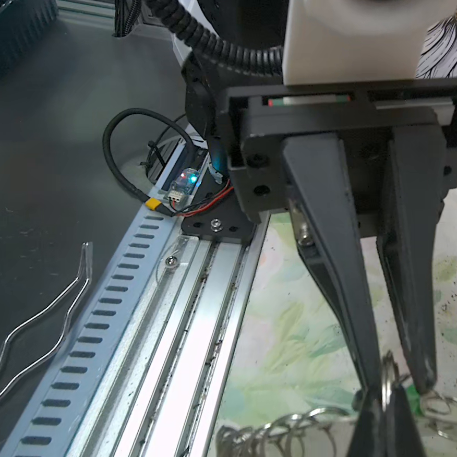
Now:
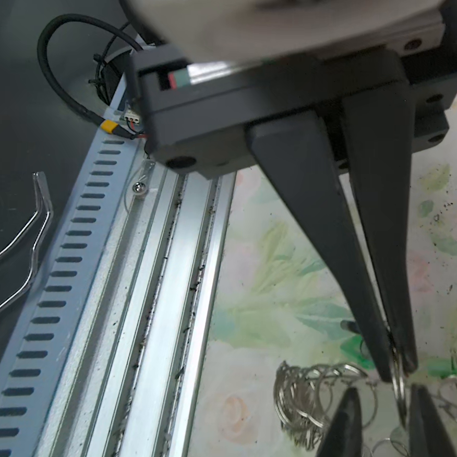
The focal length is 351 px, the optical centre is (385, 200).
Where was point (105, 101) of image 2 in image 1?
[152, 181]
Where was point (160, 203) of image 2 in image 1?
[188, 277]
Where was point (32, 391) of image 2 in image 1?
out of view
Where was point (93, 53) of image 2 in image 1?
[148, 140]
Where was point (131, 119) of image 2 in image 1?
[173, 196]
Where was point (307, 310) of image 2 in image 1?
[316, 393]
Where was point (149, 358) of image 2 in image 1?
[157, 433]
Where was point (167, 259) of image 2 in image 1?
[187, 332]
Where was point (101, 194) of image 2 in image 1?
[136, 265]
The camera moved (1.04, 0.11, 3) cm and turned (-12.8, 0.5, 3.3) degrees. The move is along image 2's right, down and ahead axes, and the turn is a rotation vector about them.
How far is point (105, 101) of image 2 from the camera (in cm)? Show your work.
Same point in image 1: (152, 181)
Lens distortion: small, but non-square pixels can throw off triangulation
Depth by eye: about 35.2 cm
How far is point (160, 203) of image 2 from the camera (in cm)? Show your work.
Same point in image 1: (188, 277)
Lens distortion: small, but non-square pixels can throw off triangulation
Depth by eye: about 31.0 cm
